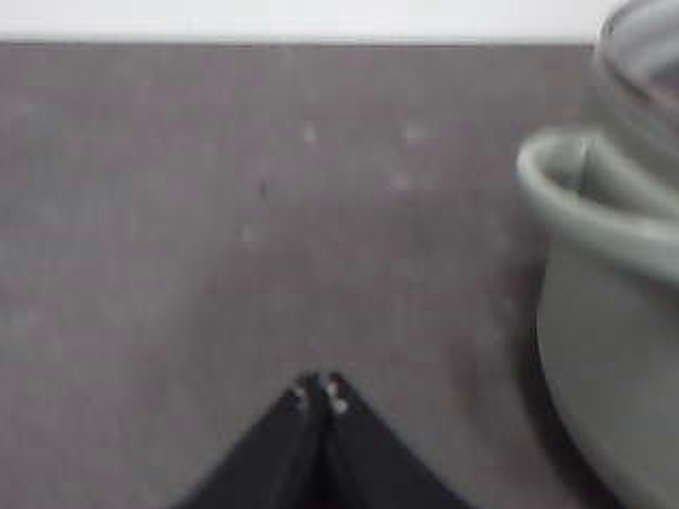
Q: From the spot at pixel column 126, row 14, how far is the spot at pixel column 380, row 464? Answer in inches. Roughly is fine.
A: approximately 28 in
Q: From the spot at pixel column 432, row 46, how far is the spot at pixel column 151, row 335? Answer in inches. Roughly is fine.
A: approximately 17 in
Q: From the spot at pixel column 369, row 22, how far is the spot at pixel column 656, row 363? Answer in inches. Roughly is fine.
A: approximately 22 in
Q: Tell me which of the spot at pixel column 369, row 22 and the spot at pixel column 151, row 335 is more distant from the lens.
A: the spot at pixel column 369, row 22
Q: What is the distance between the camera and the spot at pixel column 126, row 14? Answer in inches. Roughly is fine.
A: approximately 30 in
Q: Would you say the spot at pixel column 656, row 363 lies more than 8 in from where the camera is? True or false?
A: true
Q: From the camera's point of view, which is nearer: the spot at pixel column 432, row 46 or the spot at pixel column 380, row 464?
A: the spot at pixel column 380, row 464
